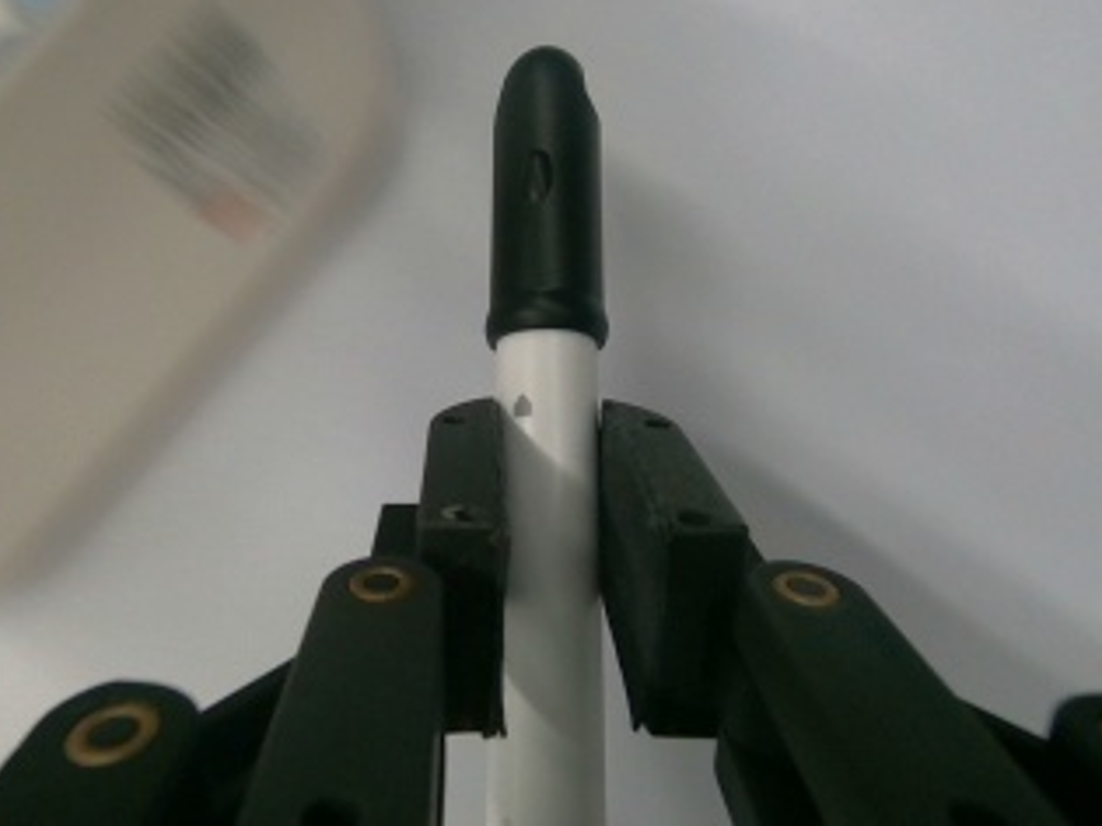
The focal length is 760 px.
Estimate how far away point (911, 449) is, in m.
0.126
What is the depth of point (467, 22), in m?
0.166
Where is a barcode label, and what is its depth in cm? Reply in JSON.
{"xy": [211, 120], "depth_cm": 12.1}
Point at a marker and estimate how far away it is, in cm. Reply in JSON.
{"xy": [547, 316], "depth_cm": 9.8}
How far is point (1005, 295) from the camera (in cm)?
13.0
